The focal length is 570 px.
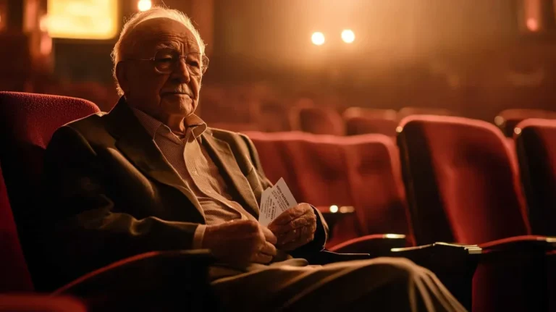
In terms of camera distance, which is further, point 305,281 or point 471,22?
point 471,22

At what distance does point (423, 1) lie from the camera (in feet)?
23.7

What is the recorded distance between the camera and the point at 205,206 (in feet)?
4.73

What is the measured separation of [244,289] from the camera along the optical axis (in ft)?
3.86

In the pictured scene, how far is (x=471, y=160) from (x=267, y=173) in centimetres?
70

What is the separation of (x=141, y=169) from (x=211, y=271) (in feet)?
0.98

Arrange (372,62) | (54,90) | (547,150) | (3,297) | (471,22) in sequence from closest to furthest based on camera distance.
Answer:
(3,297) < (547,150) < (54,90) < (471,22) < (372,62)

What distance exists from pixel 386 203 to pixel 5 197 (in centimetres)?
132

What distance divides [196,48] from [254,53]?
7449 mm

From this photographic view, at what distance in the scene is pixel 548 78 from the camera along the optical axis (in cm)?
577

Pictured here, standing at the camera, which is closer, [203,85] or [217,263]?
[217,263]

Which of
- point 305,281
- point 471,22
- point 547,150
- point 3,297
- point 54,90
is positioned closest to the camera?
point 3,297

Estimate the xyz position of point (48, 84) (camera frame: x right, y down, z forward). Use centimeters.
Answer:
(-258, -80, 641)

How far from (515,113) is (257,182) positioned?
360 centimetres

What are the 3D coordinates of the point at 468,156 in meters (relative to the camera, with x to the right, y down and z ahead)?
(0.64, 0.00, 1.91)

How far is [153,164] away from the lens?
54.0 inches

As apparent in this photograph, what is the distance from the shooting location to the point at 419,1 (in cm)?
727

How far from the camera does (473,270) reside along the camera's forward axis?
118 cm

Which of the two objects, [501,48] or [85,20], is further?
[85,20]

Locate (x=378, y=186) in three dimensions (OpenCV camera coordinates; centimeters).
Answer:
(37, 11, 213)

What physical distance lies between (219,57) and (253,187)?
746cm

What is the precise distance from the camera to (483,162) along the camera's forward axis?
6.28ft

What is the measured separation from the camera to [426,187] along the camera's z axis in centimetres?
176
